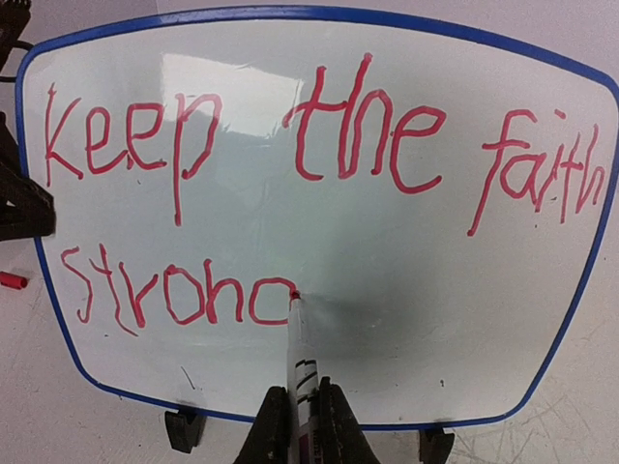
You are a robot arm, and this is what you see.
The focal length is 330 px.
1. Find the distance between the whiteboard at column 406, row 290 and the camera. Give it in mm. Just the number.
137
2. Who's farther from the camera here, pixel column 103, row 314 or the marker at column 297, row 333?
pixel column 103, row 314
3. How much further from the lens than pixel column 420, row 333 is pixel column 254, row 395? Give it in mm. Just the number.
26
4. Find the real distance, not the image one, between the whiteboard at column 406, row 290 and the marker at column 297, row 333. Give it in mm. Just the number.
51
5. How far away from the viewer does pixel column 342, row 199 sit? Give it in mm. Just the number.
124
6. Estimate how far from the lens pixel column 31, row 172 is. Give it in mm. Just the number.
125
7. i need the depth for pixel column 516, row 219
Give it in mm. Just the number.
122
